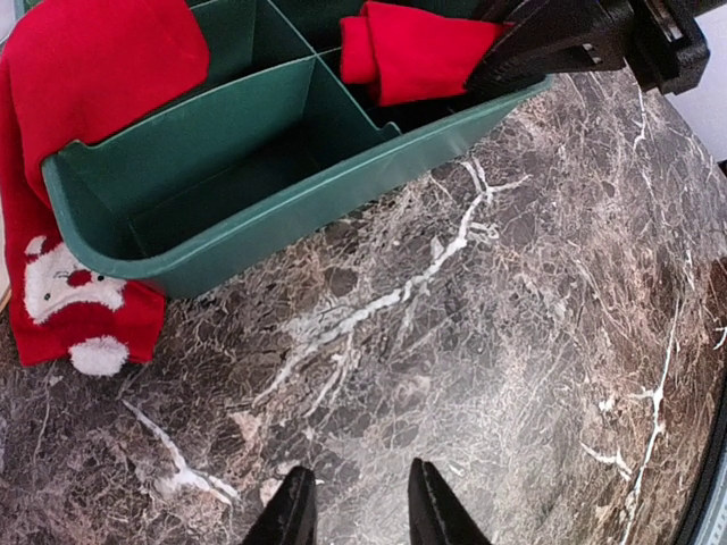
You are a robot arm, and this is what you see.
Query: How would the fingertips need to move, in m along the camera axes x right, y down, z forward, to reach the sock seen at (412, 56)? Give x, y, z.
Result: [0.021, -0.138, 0.047]
